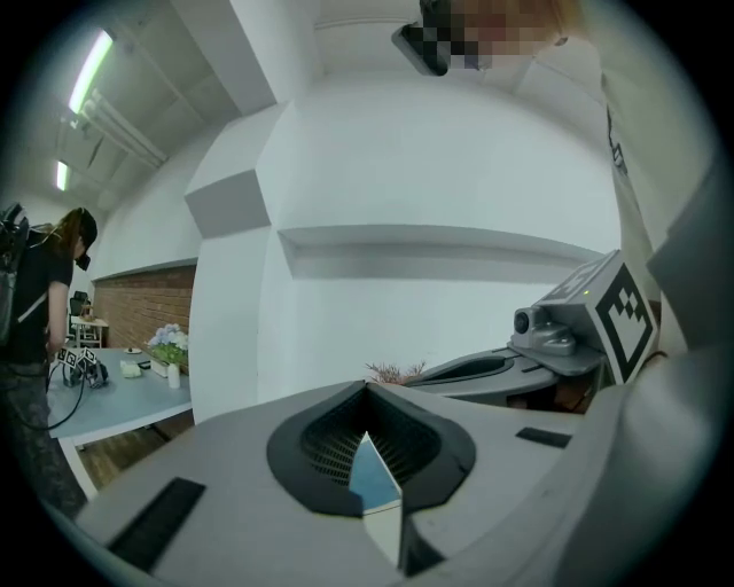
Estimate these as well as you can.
depth of the spot at pixel (479, 202)
=> 532 mm
ok so the spot at pixel (246, 399) and the spot at pixel (306, 385), which one is further away from the camera in this shot
=> the spot at pixel (306, 385)
What is the depth value of the spot at pixel (387, 292)?
=> 668 mm
What is the depth value of the spot at pixel (461, 159)?
=> 566 mm
I'd like to know the distance between the spot at pixel (246, 399) and the spot at pixel (387, 292).
=> 637 mm
Can you tell how far the spot at pixel (284, 265) is from the camera?
=> 644 mm
the camera and the spot at pixel (288, 389) less than 1000 mm apart? Write 1 for yes and 0 for no.
=> 1
